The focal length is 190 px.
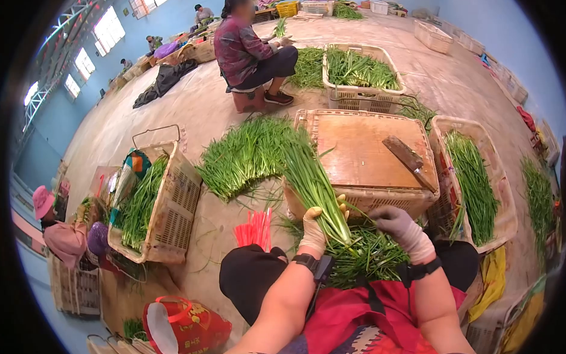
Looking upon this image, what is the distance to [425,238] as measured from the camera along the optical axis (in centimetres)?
30.3

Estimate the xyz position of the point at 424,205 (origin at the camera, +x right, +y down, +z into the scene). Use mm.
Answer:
(534, 107, 546)

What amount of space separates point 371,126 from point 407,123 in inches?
7.34

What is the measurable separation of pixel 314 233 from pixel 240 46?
1.12 meters

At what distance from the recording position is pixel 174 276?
88.6 cm

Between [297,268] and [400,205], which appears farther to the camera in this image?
[400,205]

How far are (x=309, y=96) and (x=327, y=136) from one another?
0.86 meters

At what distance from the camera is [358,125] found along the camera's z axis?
67.0cm

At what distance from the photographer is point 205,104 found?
1.62m

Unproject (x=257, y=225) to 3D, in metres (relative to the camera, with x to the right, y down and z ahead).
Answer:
(-0.133, 0.254, 0.953)

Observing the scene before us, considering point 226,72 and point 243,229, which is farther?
point 226,72

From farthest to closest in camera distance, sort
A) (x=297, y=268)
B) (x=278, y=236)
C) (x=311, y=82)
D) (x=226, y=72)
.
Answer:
1. (x=311, y=82)
2. (x=226, y=72)
3. (x=278, y=236)
4. (x=297, y=268)

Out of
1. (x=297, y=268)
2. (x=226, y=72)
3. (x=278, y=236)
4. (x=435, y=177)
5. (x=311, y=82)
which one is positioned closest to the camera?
(x=297, y=268)

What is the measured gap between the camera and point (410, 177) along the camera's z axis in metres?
0.53

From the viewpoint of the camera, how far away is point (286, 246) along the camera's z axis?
34.50 inches

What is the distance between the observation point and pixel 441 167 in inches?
24.69

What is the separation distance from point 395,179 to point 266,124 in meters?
0.95

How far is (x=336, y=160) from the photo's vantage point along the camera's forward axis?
0.62 metres

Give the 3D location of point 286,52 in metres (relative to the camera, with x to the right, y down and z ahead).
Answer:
(0.016, -0.836, 1.051)

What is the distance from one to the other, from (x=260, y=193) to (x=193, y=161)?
60.8 centimetres

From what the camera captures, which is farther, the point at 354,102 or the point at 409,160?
the point at 354,102

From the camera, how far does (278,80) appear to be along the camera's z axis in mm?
1206

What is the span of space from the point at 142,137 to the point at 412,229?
215.2 centimetres
